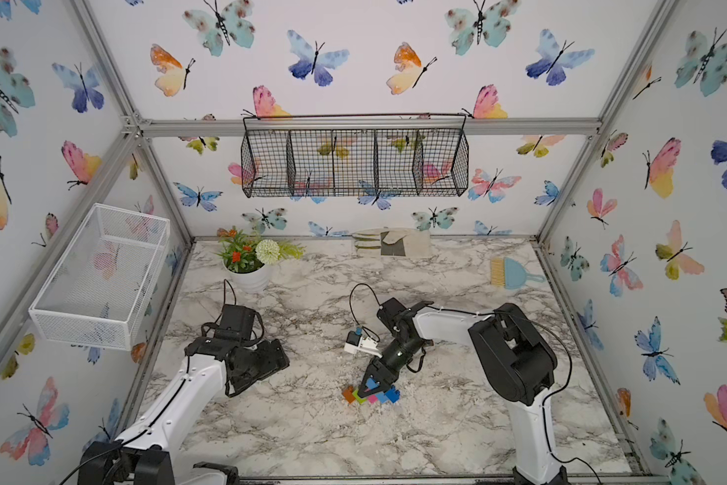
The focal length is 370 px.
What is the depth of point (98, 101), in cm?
85.1
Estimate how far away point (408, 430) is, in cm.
85.1
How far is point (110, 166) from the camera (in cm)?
83.7
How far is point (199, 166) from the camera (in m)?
1.06
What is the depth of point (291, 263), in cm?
117.6
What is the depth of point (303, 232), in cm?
126.7
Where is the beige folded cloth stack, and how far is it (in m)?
(413, 242), 1.226 m
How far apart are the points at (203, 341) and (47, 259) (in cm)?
31.4
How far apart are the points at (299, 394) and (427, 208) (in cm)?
68.6
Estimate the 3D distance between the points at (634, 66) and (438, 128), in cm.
43.5
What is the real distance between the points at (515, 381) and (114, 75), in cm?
102.7
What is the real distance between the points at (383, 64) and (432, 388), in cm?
77.8
